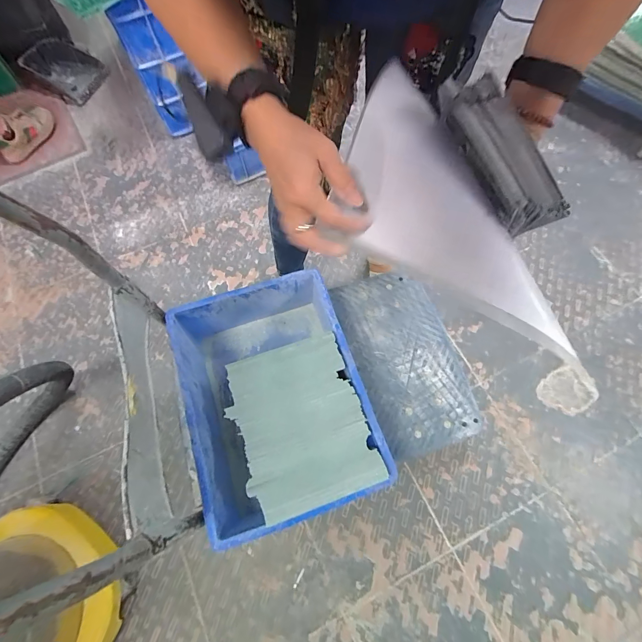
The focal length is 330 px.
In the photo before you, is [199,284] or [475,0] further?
[199,284]

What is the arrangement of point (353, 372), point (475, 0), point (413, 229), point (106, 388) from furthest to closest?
point (106, 388), point (353, 372), point (475, 0), point (413, 229)

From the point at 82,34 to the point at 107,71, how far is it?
191mm

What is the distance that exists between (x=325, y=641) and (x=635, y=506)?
853 millimetres

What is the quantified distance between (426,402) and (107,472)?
901 millimetres

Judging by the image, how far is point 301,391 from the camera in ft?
2.089

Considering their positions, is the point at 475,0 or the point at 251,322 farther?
the point at 251,322

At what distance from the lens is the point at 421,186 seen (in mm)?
320

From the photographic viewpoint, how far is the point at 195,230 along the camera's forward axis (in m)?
1.196

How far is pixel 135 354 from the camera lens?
578 mm

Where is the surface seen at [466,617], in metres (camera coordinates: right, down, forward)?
(0.349, 0.710, 0.782)

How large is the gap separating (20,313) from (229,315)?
854 millimetres

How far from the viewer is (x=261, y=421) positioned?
614 millimetres

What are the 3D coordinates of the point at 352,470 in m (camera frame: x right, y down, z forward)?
(0.055, 0.264, 0.576)

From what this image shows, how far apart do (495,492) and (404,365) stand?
0.422m

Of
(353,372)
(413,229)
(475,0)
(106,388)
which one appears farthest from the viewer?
(106,388)

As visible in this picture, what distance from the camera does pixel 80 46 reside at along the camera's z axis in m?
1.518

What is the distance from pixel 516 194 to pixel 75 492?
119.8 centimetres

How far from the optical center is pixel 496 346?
1008mm

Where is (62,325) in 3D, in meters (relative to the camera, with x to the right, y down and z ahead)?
(-0.860, 0.015, 1.088)

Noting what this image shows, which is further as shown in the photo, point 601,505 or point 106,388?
point 106,388

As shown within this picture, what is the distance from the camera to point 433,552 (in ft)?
2.716

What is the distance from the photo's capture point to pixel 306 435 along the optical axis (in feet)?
1.959
